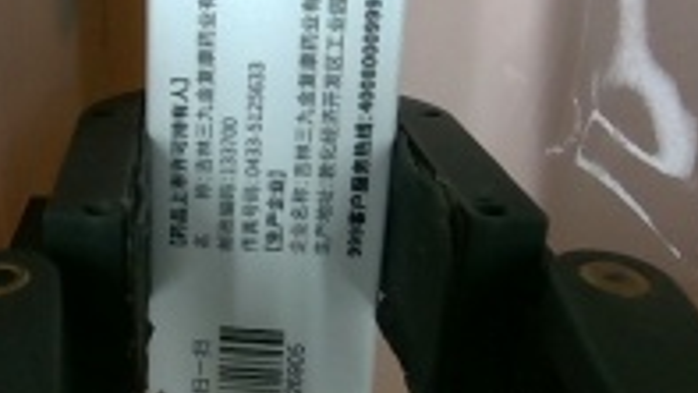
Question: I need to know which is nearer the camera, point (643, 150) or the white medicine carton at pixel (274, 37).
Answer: white medicine carton at pixel (274, 37)

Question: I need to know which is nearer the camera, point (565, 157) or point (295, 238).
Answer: point (295, 238)

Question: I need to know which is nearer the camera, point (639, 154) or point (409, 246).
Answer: point (409, 246)

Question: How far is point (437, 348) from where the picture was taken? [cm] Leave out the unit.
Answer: 8

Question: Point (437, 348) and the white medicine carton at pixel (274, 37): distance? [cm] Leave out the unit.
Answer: 3

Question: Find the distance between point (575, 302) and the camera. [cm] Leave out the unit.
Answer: 7

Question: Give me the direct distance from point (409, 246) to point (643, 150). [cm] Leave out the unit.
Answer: 13

